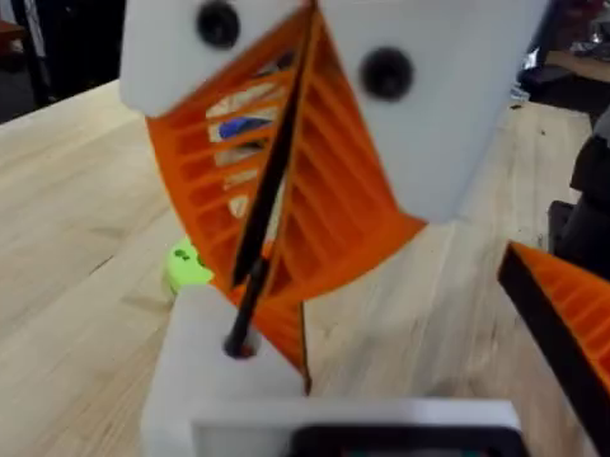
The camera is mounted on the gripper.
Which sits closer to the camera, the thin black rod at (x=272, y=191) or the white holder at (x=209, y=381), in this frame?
The white holder is closer to the camera.
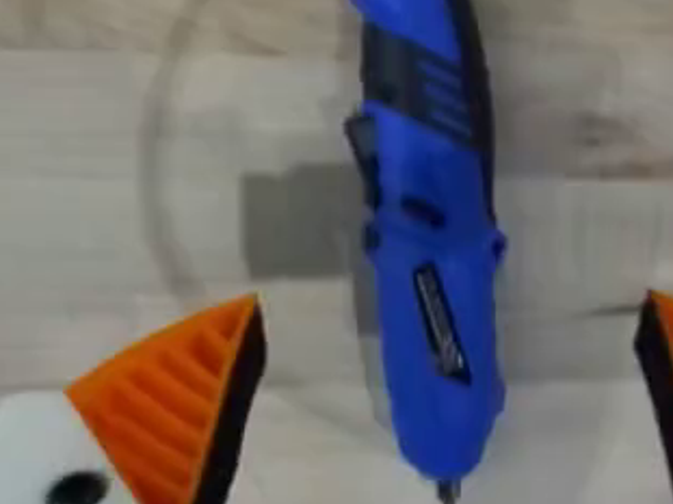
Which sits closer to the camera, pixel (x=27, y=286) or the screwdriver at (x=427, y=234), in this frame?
The screwdriver at (x=427, y=234) is closer to the camera.
